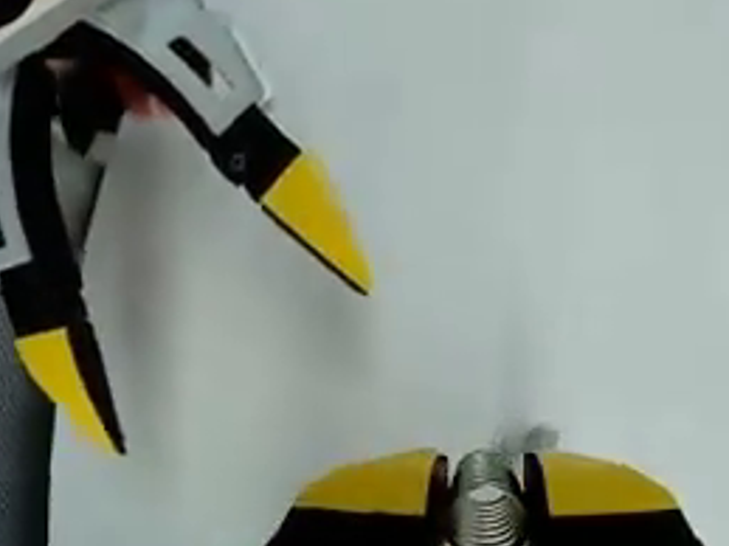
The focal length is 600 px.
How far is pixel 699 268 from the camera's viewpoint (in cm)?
24.7

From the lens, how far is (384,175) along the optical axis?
276 millimetres

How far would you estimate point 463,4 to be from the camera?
30.5 centimetres

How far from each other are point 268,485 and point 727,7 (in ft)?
1.210

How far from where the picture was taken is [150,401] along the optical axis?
0.830 ft

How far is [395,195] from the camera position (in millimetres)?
273

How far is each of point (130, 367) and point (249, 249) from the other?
7.9 cm

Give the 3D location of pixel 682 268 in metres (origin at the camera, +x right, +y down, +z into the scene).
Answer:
(0.146, 0.001, 0.248)

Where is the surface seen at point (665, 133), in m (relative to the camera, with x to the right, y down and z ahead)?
(0.152, -0.069, 0.270)

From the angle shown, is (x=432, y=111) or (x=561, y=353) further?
(x=432, y=111)

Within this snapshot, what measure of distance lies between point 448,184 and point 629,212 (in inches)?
3.41

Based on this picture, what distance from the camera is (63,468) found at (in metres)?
0.246

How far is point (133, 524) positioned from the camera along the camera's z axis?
23.6cm

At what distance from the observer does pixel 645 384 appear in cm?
23.5

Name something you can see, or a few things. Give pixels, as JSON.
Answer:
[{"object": "spring", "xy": [488, 508]}]

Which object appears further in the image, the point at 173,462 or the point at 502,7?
the point at 502,7

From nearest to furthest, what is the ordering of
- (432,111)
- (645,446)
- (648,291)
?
(645,446)
(648,291)
(432,111)

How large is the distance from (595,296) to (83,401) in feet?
0.685
